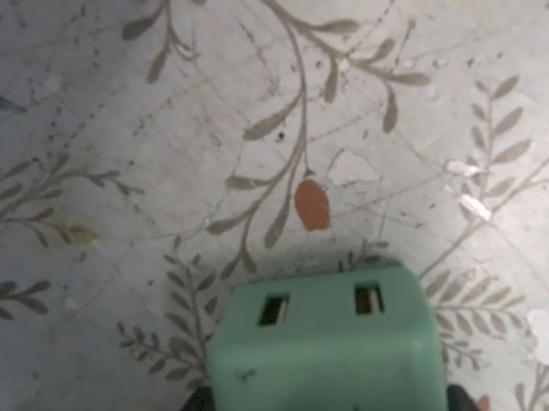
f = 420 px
Question: How much larger is the depth of the point at 51,373 than that of the point at 415,229?
Answer: 24 mm

Question: What's the camera depth reading for the point at 460,284?
A) 90 mm
B) 194 mm
Answer: A) 90 mm

Question: What's the depth to the point at 503,401?
A) 59 mm
B) 96 mm
C) 36 mm
Answer: B) 96 mm

Question: Is the point at 370,162 at a shallower depth than the point at 50,346?
A) No
B) Yes
Answer: B) Yes

Question: what is distance of the point at 178,288 to the camera
A) 195 mm
B) 51 mm
C) 382 mm
D) 100 mm
Answer: D) 100 mm

